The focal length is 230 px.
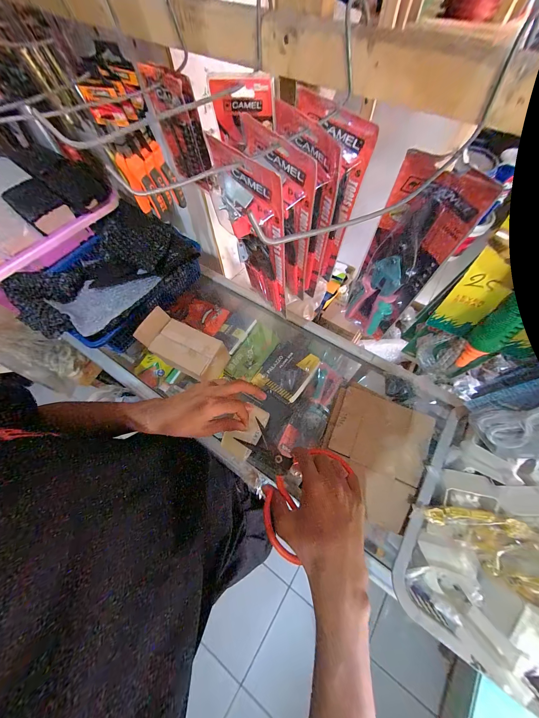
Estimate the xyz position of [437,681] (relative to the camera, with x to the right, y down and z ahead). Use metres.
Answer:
(0.725, 1.393, 1.000)

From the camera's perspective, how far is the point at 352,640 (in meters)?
0.215

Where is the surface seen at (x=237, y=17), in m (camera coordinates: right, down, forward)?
(-0.034, -0.362, 0.246)

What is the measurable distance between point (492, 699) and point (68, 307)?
6.264 ft

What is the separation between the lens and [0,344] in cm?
74.1

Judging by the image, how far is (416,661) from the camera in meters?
1.090

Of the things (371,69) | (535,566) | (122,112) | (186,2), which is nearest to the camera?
(371,69)

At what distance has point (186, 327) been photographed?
1.579ft

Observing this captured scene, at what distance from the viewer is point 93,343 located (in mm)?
470

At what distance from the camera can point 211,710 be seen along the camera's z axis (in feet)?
3.252

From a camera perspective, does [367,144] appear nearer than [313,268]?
Yes

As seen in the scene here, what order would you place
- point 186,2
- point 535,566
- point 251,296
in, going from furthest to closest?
point 251,296
point 535,566
point 186,2

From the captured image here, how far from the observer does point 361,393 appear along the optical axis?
0.461m

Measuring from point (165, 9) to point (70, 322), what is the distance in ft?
1.552

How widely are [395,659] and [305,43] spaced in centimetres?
209.5

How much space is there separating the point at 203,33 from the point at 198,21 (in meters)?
0.011

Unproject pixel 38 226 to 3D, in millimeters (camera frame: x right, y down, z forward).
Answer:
(-506, -291, 506)

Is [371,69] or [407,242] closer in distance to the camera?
[371,69]

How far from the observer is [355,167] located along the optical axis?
10.27 inches

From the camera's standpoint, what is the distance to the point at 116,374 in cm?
53.0

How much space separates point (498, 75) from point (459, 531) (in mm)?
481

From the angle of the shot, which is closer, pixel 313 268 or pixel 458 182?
pixel 458 182

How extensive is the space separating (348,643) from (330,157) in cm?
47.0
